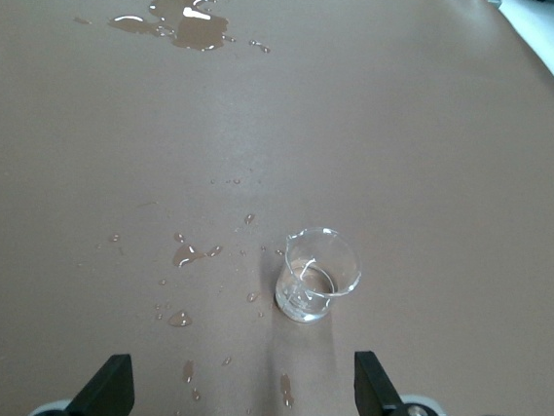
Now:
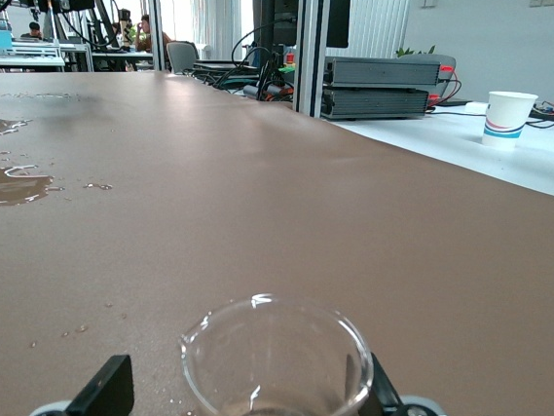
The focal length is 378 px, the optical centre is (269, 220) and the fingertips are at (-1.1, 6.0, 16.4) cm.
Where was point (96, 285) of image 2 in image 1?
[247, 151]
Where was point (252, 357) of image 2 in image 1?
[316, 248]
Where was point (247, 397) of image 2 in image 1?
[307, 262]
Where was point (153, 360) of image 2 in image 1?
[269, 216]
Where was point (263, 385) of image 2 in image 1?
[316, 259]
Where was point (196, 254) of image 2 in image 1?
[313, 149]
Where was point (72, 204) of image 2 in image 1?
[239, 62]
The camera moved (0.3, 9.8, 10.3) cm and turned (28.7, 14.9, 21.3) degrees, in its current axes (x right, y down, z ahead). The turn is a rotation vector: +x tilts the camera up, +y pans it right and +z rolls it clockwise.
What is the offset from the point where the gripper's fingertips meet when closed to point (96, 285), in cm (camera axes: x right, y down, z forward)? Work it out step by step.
Match in image 1: (247, 151)
Lens distortion: small
Corrected for the turn = (247, 151) rotated by (-28.7, -14.9, -21.3) degrees = (153, 378)
Parallax in y = 378 - 285 = 93 px
Pixels from centre = 378 - 220 = 158 px
Depth = (focal length · move down - pixels from centre · move ahead) / parallax = (378 · 9.8 - 158 · 10.3) / 93 = (3704.4 - 1627.4) / 93 = 2077 / 93 = 22.3 cm
Right of the camera = (x - centre x) · depth / focal length = (96 - 269) · 22.3 / 378 = -10.2 cm
Down from the camera = (y - centre y) · depth / focal length = (285 - 220) · 22.3 / 378 = 3.8 cm
Offset = (right, down, depth) - fingertips = (-10.2, 3.8, 22.3) - (-1.1, 6.0, 16.4) = (-9.1, -2.2, 5.9) cm
Between the fingers? no
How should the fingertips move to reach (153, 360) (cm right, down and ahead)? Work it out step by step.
Match in image 1: (269, 216)
Lens distortion: small
Corrected for the turn = (269, 216) rotated by (-28.7, -14.9, -21.3) degrees = (200, 443)
Parallax in y = 443 - 360 = 83 px
Pixels from centre = 443 - 220 = 223 px
Depth = (focal length · move down - pixels from centre · move ahead) / parallax = (378 · 9.8 - 223 · 10.3) / 83 = (3704.4 - 2296.9) / 83 = 1407.5 / 83 = 17.0 cm
Right of the camera = (x - centre x) · depth / focal length = (153 - 269) · 17.0 / 378 = -5.2 cm
Down from the camera = (y - centre y) · depth / focal length = (360 - 220) · 17.0 / 378 = 6.3 cm
Offset = (right, down, depth) - fingertips = (-5.2, 6.3, 17.0) - (-1.1, 6.0, 16.4) = (-4.1, 0.3, 0.6) cm
Between the fingers? maybe
